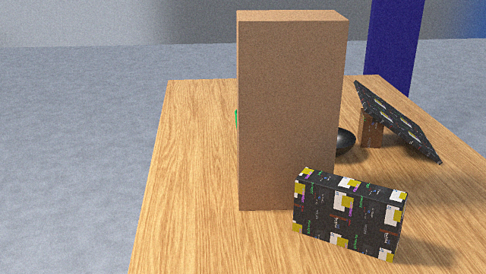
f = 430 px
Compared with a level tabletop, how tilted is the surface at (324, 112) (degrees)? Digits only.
90
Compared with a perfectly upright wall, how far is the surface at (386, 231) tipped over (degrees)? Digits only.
0
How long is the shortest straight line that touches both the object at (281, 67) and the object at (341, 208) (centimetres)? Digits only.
1.8
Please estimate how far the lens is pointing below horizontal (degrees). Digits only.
25
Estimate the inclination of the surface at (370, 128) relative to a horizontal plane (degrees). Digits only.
90
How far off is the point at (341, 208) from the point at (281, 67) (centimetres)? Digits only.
17.7
